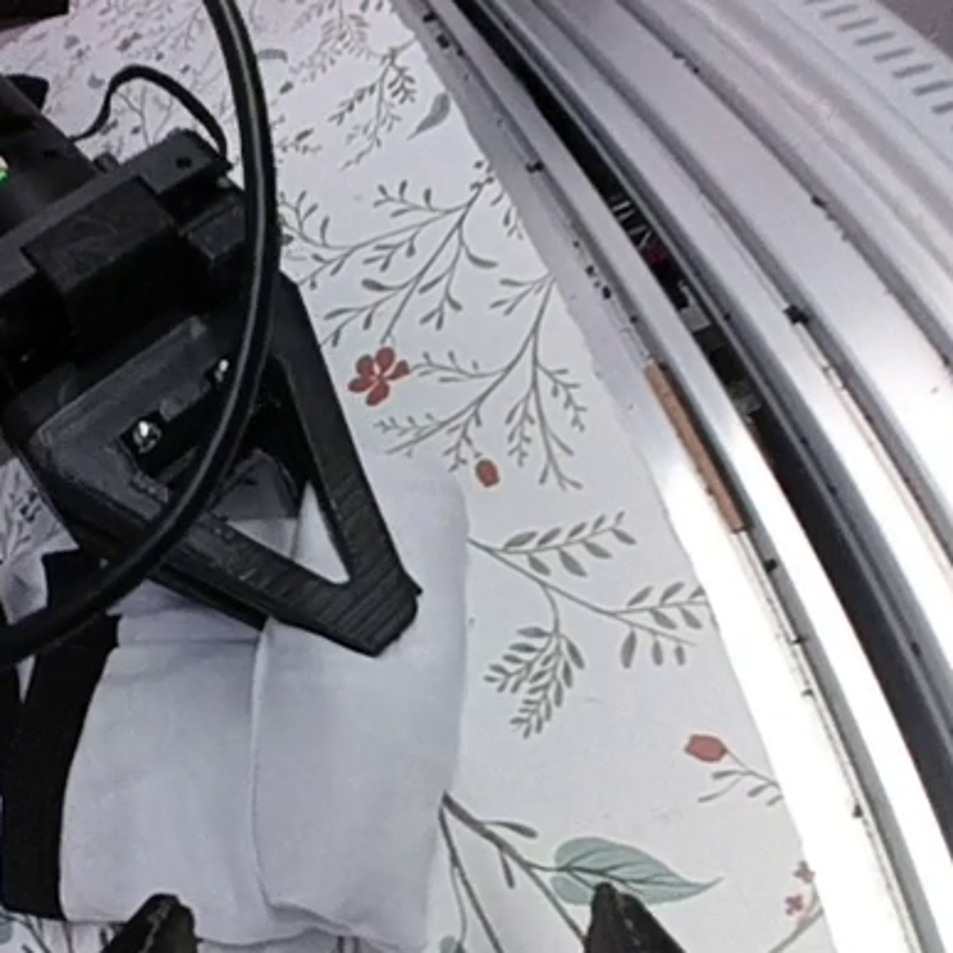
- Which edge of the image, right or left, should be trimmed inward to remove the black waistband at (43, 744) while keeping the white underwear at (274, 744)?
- Left
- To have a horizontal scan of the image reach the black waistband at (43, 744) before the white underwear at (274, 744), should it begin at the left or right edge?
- Left
